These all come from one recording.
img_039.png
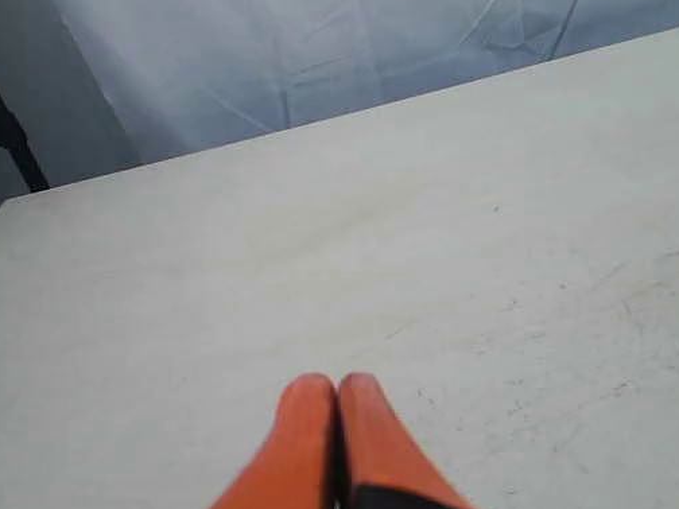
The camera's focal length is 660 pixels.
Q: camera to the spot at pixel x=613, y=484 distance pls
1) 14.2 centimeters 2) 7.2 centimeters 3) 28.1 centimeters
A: 3
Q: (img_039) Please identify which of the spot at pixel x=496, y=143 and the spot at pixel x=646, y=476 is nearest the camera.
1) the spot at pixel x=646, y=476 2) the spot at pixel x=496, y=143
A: 1
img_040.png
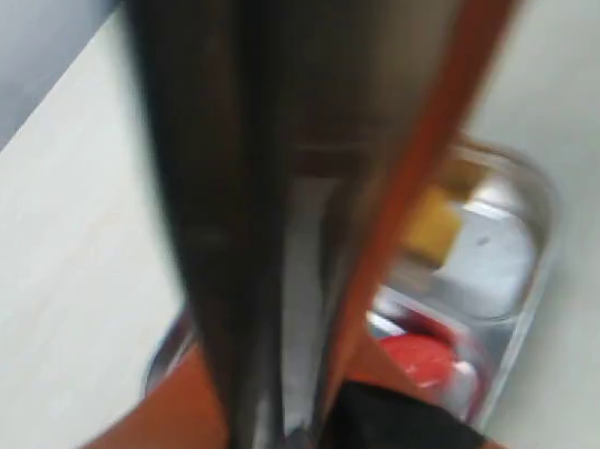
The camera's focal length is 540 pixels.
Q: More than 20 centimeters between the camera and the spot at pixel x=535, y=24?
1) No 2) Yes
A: 2
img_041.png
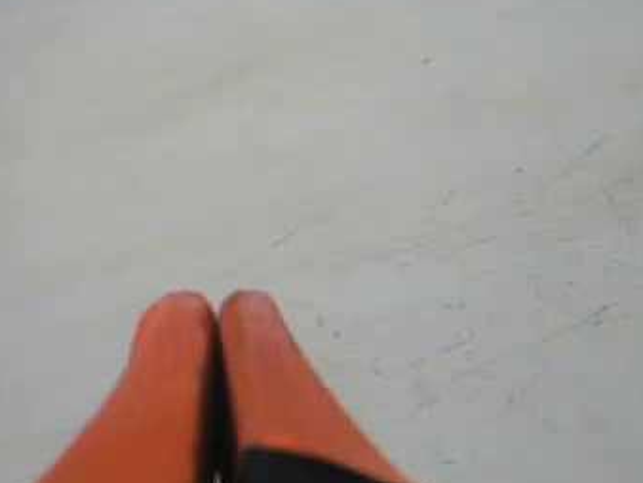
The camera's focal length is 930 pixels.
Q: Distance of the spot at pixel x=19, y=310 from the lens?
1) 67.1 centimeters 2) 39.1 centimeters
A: 2
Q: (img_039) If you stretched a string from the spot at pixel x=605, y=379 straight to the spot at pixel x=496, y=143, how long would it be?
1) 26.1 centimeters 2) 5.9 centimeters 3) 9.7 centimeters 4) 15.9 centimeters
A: 1
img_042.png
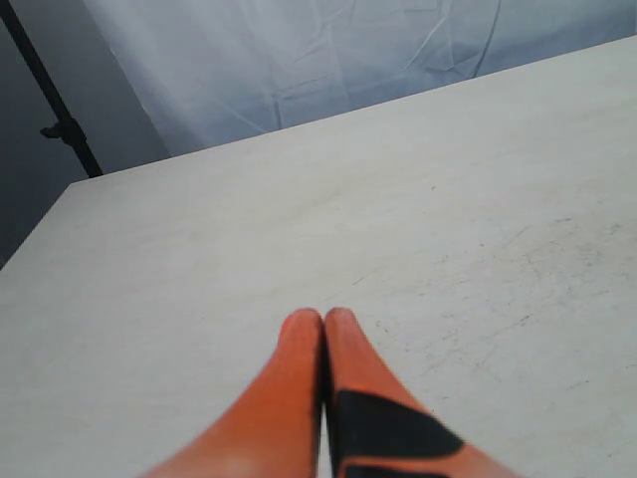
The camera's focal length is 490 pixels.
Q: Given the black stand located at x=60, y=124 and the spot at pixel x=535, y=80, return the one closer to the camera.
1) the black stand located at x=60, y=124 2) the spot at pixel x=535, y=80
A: 2
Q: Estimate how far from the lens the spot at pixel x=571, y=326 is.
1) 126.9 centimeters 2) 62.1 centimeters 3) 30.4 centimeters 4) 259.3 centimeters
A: 3
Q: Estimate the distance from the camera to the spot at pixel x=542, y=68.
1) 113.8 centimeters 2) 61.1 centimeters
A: 2
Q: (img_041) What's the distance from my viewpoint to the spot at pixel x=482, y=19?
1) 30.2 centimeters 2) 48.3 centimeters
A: 2
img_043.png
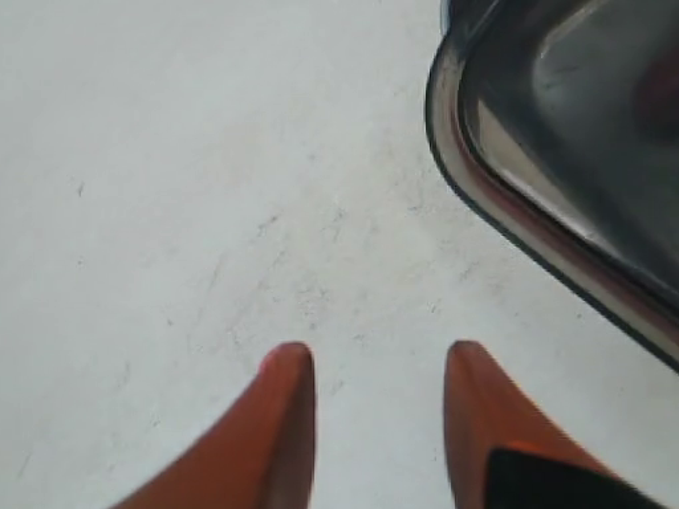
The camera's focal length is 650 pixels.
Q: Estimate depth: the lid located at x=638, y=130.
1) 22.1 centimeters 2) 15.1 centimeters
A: 1
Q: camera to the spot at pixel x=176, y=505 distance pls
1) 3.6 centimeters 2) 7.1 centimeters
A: 2
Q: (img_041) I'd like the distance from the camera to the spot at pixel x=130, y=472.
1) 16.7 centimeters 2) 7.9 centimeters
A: 2
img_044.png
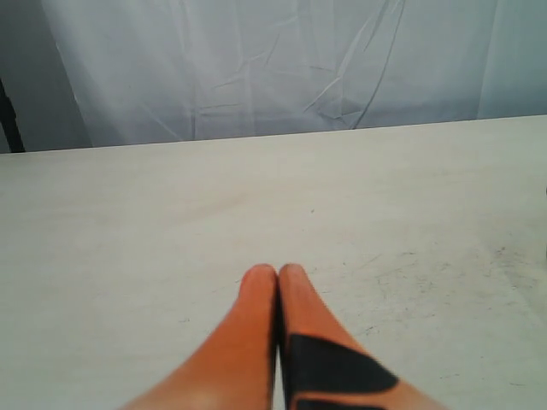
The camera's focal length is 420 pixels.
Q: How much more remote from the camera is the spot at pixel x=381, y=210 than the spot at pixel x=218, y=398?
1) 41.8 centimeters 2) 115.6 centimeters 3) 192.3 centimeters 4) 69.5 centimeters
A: 1
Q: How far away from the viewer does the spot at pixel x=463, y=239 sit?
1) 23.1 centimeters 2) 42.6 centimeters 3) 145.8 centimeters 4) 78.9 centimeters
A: 2
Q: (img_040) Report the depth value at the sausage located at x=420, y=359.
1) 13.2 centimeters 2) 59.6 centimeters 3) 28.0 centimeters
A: 3
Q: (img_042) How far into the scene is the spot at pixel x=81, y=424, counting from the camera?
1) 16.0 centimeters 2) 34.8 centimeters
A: 2
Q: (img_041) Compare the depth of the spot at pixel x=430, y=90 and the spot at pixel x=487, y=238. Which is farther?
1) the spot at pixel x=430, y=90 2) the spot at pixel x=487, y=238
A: 1
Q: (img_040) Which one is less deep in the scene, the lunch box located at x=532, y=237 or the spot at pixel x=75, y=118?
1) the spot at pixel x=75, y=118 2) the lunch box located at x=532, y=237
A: 2
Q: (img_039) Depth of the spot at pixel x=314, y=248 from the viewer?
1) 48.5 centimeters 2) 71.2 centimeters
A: 1
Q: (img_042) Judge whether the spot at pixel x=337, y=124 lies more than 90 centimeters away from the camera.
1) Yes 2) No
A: 2
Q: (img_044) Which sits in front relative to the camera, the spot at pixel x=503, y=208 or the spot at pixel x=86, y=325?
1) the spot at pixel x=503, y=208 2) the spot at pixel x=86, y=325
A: 2
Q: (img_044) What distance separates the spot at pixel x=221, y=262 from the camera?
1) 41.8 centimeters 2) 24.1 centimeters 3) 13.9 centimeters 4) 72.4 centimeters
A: 1
